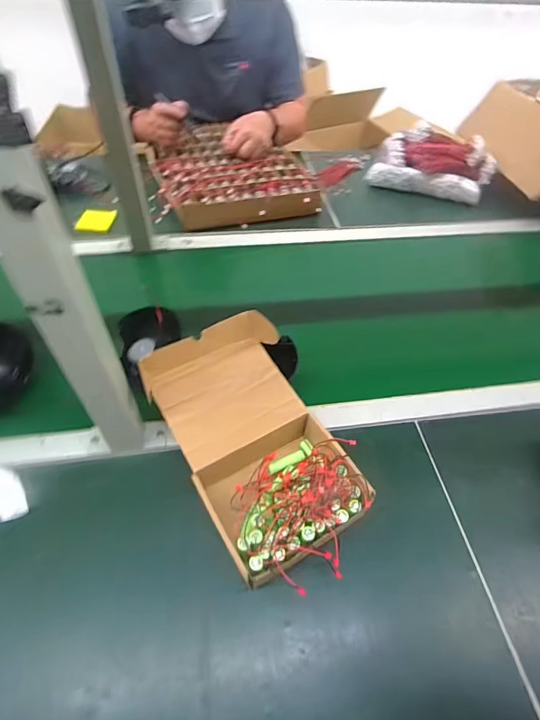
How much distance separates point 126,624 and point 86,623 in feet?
0.14

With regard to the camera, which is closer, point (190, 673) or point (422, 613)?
point (190, 673)

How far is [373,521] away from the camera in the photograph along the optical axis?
0.48m

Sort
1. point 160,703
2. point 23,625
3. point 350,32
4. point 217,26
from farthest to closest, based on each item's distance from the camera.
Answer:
point 350,32, point 217,26, point 23,625, point 160,703

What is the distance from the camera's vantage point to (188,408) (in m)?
0.51

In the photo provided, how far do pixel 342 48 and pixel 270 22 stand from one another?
92.4 cm

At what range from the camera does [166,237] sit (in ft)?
2.74

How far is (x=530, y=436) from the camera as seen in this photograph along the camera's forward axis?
1.778ft

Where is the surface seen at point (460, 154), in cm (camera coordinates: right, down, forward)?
(44.4, -47.8, 95.8)

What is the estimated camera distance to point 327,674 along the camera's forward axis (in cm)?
38.7

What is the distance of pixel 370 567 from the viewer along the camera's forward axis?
0.45 meters

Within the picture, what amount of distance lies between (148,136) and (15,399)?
71.3 cm

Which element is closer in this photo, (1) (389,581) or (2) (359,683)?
(2) (359,683)

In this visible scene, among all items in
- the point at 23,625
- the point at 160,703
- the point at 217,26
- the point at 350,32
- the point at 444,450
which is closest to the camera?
the point at 160,703

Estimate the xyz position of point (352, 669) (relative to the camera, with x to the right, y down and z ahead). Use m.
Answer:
(0.081, 0.305, 0.390)

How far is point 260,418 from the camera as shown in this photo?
519mm

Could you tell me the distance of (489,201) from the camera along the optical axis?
96.6cm

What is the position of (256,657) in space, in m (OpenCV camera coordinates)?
(-0.013, 0.295, 0.394)

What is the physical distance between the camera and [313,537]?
16.69 inches

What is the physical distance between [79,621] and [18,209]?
40.0 centimetres

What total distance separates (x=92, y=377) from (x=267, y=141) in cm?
80.1

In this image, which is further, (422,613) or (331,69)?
(331,69)

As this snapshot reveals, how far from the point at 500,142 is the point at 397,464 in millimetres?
967
